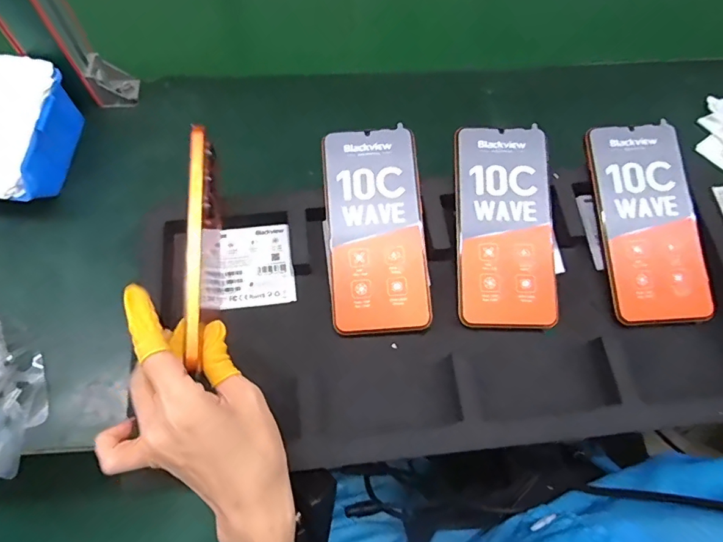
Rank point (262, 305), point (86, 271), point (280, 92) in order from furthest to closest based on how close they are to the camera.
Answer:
point (280, 92)
point (86, 271)
point (262, 305)

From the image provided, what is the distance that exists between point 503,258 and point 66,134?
430 millimetres

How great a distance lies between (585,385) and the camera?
0.35 metres

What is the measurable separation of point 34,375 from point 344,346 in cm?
26.5

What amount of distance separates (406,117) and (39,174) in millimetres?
367

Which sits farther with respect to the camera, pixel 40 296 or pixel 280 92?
pixel 280 92

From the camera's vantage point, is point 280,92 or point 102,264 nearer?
point 102,264

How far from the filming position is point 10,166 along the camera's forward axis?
1.322 ft

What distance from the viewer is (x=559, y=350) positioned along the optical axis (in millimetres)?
366

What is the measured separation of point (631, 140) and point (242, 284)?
1.150 feet

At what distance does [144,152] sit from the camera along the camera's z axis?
465 mm

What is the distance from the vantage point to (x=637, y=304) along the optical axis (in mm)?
381

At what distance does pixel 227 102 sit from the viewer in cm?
49.0

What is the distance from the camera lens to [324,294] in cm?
38.3

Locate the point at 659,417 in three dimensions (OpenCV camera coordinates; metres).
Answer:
(0.209, 0.103, 0.336)

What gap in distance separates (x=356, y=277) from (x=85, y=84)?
1.144 ft

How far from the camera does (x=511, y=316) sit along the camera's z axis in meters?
0.37

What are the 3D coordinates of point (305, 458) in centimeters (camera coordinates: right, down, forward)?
(-3.8, 12.8, 31.4)

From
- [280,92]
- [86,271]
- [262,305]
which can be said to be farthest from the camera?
[280,92]

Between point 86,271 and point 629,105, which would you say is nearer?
point 86,271

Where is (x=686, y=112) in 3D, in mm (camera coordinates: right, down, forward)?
(343, -168, 509)

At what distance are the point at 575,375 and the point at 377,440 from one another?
15.6 cm

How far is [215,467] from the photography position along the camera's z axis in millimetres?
258
